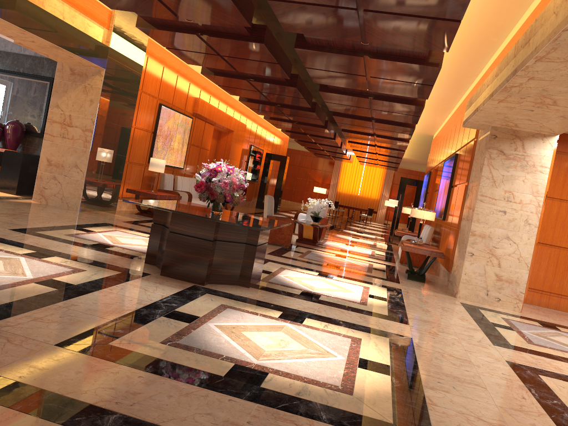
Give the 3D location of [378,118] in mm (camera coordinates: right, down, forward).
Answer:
(2329, -1844, 12102)

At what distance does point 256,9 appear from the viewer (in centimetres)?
864

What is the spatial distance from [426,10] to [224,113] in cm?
1120

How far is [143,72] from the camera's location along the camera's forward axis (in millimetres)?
10741

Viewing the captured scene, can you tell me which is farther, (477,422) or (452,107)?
(452,107)

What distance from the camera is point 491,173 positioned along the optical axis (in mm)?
7586

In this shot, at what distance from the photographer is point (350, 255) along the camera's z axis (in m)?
10.6

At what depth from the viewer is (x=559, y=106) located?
18.8 feet

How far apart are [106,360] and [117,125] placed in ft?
25.7

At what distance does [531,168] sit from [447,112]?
702 cm

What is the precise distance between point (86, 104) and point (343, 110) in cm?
583

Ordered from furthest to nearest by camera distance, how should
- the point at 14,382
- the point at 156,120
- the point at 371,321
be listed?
the point at 156,120 → the point at 371,321 → the point at 14,382

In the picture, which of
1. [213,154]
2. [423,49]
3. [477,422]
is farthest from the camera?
[213,154]

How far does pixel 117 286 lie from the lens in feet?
15.1

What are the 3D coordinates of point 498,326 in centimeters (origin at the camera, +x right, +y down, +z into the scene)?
(268, 166, 614)

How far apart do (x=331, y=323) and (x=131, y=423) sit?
2750 millimetres

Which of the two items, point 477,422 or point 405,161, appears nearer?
point 477,422

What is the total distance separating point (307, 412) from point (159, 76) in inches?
394

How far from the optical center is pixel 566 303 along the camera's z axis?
8387 mm

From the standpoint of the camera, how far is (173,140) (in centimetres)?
1272

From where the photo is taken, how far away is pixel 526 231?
7.47 metres

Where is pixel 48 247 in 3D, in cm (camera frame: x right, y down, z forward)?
(-274, 63, 573)

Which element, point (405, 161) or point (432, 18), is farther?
point (405, 161)
